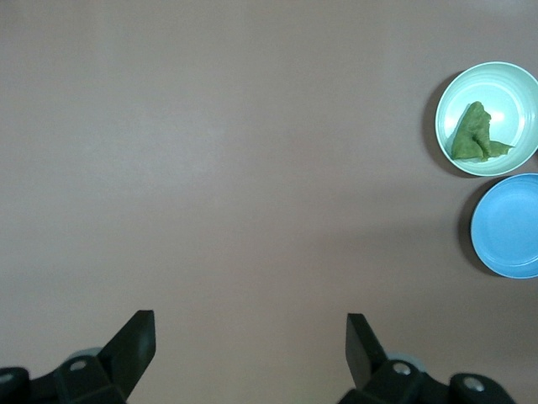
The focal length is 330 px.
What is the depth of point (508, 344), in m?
0.649
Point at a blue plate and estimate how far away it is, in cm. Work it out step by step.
Location: (505, 216)
Edge pixels: (504, 179), (504, 275)
Size in the image = 275 - 179 = 96 px
Actual size ≈ 18.3 cm
Distance = focal length * actual size / size in the image = 330 * 18.3 / 96 = 62.9 cm
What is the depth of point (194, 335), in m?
0.653
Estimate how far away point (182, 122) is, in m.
0.607
